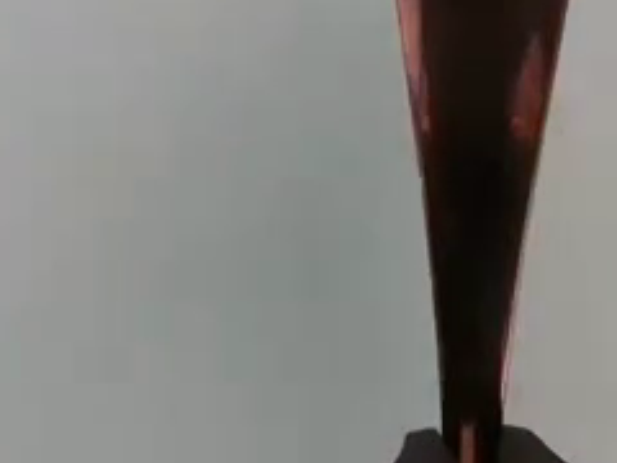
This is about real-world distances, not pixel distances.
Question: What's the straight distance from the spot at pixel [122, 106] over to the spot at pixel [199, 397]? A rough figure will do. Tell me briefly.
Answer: Roughly 2 inches in a straight line.

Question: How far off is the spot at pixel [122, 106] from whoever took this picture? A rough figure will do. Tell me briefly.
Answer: Close to 5 inches.

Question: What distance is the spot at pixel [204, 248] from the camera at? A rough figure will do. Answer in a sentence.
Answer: That's 5 inches.

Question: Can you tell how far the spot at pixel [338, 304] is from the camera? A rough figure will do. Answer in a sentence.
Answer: It's about 5 inches away.

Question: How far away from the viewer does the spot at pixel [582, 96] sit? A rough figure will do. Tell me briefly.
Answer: About 5 inches from the camera.

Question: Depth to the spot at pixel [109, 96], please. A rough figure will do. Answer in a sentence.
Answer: The depth is 5 inches.

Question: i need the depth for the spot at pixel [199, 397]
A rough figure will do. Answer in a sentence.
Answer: Its depth is about 5 inches.

